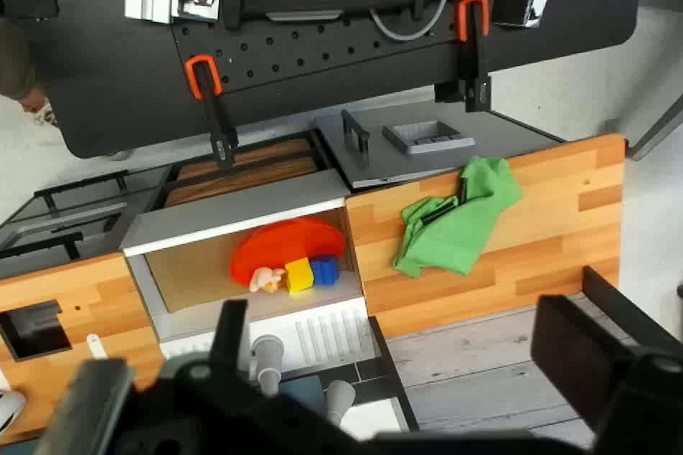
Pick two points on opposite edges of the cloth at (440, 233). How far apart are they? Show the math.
True size ≈ 20.3 cm
Edge pixels: (410, 277), (494, 158)
Apparent size = √((494 - 410)² + (277 - 158)²) = 146 px
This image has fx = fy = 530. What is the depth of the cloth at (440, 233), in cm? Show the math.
Distance from the camera = focal length · true size / apparent size = 530 · 20.3 / 146 = 73.7 cm
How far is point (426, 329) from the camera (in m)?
0.851
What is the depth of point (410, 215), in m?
0.756
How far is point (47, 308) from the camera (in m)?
0.800
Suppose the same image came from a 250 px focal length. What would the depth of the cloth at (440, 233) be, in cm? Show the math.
Distance from the camera = focal length · true size / apparent size = 250 · 20.3 / 146 = 34.8 cm
